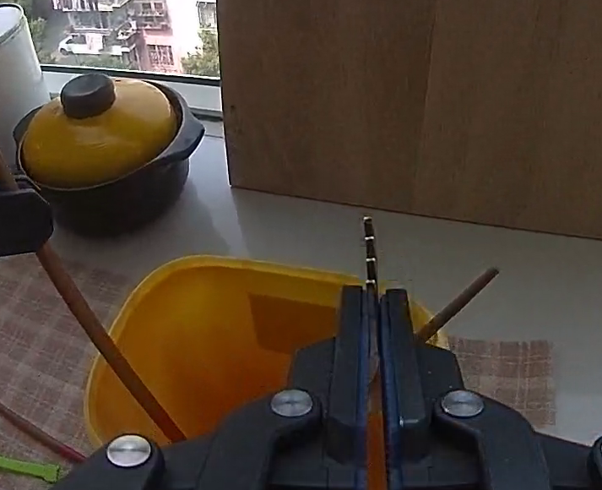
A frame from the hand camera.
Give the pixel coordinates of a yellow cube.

I can't spot any yellow cube.

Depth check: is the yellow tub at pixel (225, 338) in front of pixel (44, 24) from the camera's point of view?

Yes

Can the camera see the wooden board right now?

Yes

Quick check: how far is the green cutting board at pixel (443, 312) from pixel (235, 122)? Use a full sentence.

There isn't a green cutting board in this view.

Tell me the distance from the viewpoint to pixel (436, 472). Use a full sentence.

Pixel (436, 472) lies at roughly 0.074 m from the camera.

